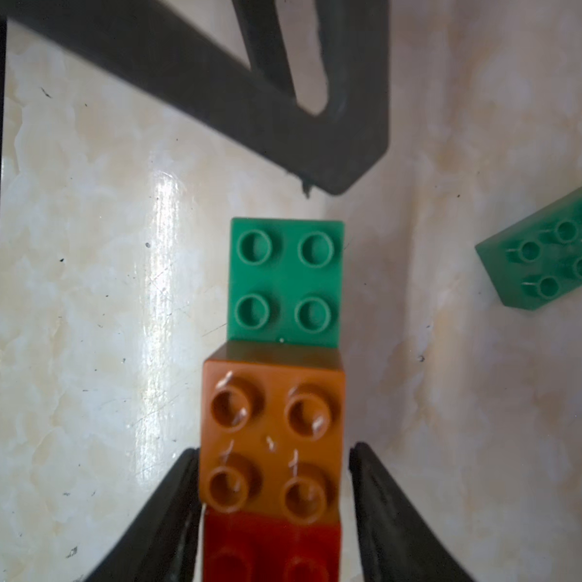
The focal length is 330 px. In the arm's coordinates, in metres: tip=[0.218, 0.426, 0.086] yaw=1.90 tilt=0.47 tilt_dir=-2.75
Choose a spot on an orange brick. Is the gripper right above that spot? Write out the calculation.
Orange brick: pixel (272, 403)
Where the gripper would land: (279, 469)
Offset right in the picture ~ -0.001 m
Offset up in the picture ~ 0.025 m
Picture right, in the arm's axes = (cos(yaw), sin(yaw)) = (cos(1.90), sin(1.90)) = (-0.323, 0.946)
Picture up, in the arm's axes = (-sin(yaw), cos(yaw)) = (-0.946, -0.323)
Move = offset right * picture right + offset up * picture up = -0.001 * (-0.323, 0.946) + 0.025 * (-0.946, -0.323) = (-0.023, -0.009) m
Goal = tip + move = (0.218, 0.426) + (-0.023, -0.009) = (0.195, 0.417) m
Length of the move = sqrt((-0.023)**2 + (-0.009)**2) = 0.025 m
Lined up (within 0.02 m)? 0.025 >= 0.02, so no
